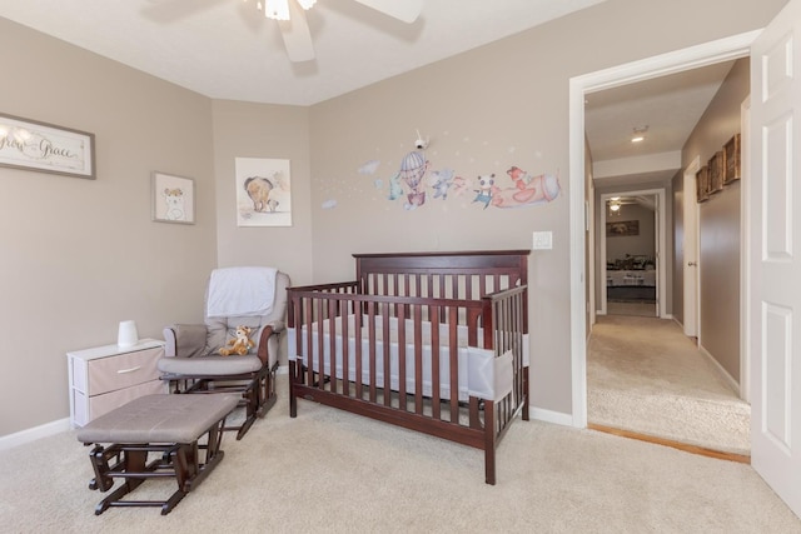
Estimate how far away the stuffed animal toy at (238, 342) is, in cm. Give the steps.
Endpoints: (247, 326), (223, 356)
Physical size ≈ 26.6 cm
Size in pixels = √((247 − 223)² + (356 − 326)²) = 38 px
Focal length ≈ 360 px
Distance = focal length × physical size / size in pixels = 360 × 26.6 / 38 = 252.0 cm
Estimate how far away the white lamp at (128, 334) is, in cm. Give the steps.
Endpoints: (128, 319), (128, 347)
Physical size ≈ 18.8 cm
Size in pixels = 347 − 319 = 28 px
Distance = focal length × physical size / size in pixels = 360 × 18.8 / 28 = 241.7 cm
